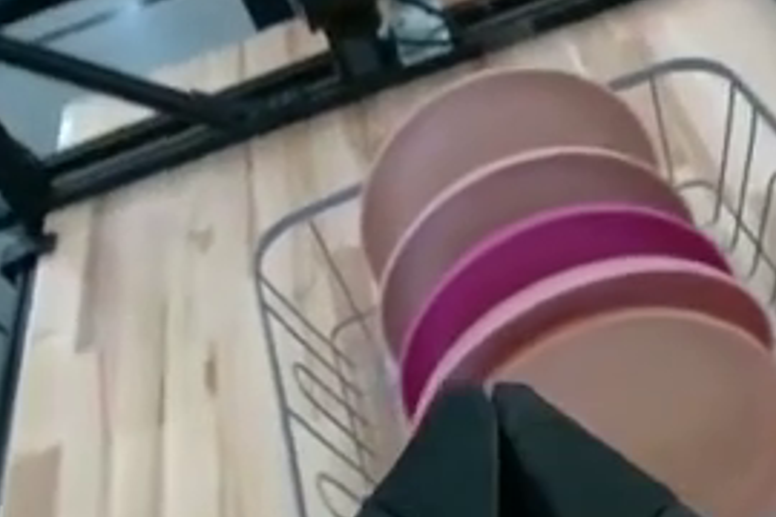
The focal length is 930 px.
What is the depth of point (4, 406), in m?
0.787
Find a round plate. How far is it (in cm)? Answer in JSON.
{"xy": [501, 116], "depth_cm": 54.8}
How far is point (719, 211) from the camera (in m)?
0.688
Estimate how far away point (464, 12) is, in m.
0.915
